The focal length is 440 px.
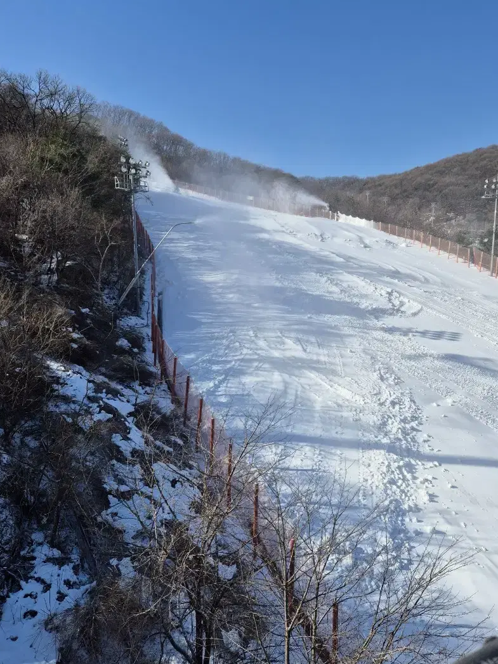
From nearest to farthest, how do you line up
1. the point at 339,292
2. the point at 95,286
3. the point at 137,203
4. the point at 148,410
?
1. the point at 148,410
2. the point at 95,286
3. the point at 339,292
4. the point at 137,203

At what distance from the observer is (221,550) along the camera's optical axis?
27.8 feet

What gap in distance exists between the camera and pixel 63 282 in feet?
64.2

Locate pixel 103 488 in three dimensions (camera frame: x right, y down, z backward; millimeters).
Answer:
(-3162, 3398, -9745)

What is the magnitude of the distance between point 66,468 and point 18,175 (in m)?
15.5

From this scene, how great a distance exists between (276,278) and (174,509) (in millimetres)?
21332

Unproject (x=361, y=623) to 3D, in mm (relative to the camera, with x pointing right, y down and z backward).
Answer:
(1853, 4758, -7236)

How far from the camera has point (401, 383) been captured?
1844 cm

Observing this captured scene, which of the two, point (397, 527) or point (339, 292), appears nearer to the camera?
point (397, 527)

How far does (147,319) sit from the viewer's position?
23404 millimetres

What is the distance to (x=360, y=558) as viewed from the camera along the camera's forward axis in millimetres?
10036

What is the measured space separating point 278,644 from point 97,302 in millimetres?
17288

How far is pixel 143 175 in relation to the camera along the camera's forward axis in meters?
24.4

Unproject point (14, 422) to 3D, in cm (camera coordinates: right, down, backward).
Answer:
(-515, 198, -987)

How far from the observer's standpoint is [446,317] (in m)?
25.2

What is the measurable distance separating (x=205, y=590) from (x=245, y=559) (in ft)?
2.58

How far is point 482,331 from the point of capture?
2405 centimetres

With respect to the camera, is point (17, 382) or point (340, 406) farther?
point (340, 406)

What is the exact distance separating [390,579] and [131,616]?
4708 mm

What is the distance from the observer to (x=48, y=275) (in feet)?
62.5

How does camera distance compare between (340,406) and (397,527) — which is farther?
(340,406)

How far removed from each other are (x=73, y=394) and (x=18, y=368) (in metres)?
2.29

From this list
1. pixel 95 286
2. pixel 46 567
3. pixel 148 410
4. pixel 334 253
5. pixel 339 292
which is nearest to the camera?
pixel 46 567
